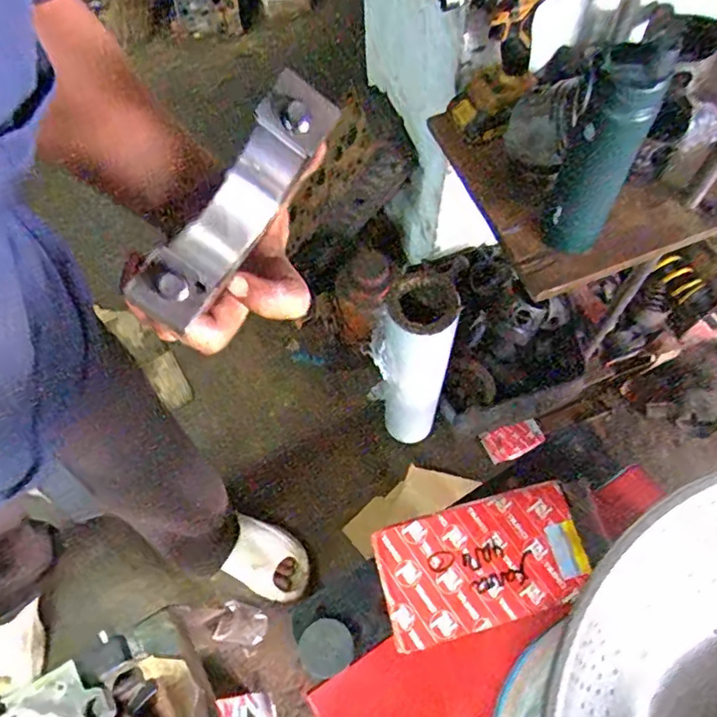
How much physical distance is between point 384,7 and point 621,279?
0.661 m

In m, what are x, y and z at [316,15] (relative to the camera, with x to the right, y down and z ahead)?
(-0.127, -1.053, 1.812)

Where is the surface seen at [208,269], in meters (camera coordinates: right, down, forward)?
(-0.065, -0.038, 0.253)

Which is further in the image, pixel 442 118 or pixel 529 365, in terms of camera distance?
pixel 529 365

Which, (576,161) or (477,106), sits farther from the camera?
(477,106)

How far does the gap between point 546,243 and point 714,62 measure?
311mm

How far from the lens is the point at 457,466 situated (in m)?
1.277

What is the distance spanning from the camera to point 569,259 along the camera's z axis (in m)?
0.764

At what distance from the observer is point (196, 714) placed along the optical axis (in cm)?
77.5

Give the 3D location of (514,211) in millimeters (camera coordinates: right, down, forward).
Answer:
(209, -196, 780)

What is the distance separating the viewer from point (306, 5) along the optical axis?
180.8cm

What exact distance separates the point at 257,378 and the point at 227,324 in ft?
3.450

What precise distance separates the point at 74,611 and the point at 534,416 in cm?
100.1

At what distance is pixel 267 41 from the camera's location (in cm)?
188.6

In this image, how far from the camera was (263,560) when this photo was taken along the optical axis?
3.700 ft

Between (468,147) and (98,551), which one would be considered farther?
(98,551)

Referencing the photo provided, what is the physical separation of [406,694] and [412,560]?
0.329 ft

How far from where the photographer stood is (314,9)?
1.806m

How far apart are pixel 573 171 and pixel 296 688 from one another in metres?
0.986

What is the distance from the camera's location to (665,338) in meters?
1.214

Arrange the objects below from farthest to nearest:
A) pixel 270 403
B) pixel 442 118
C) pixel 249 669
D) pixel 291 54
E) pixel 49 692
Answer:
pixel 291 54 > pixel 270 403 > pixel 249 669 > pixel 442 118 > pixel 49 692

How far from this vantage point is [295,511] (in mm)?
1271

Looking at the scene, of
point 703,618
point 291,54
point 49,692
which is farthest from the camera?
point 291,54
